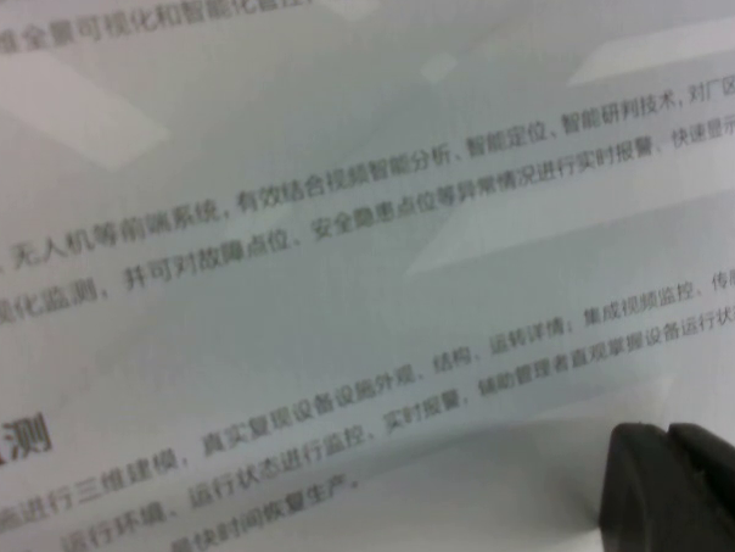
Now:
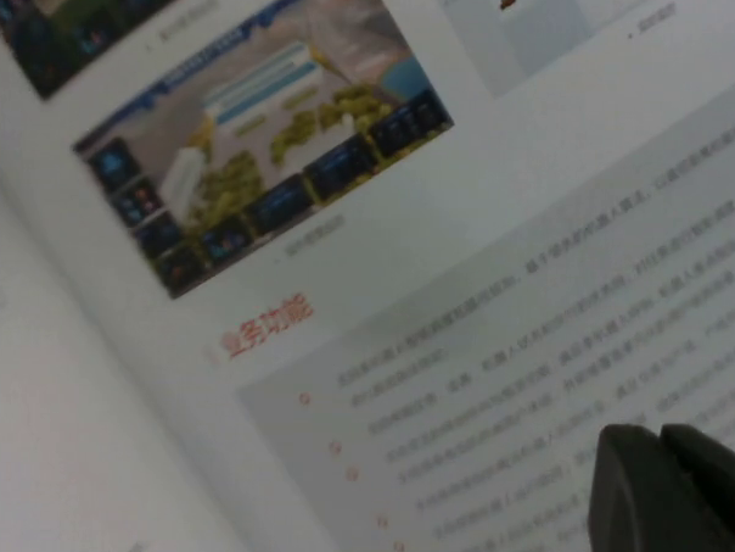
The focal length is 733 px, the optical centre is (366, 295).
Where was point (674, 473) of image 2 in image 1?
on the gripper
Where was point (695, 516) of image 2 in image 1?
on the gripper
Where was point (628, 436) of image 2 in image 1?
on the gripper
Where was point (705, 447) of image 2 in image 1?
on the gripper
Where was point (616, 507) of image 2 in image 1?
on the gripper
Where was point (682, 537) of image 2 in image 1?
on the gripper
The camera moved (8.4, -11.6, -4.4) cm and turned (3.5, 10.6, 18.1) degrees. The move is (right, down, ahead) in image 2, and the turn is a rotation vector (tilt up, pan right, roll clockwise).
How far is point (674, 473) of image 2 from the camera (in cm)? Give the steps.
Same point in image 1: it moves with the camera, so can't triangulate
Depth by eye ≈ 9.3 cm
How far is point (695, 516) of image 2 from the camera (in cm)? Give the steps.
Same point in image 1: it moves with the camera, so can't triangulate
Depth by eye ≈ 8.4 cm
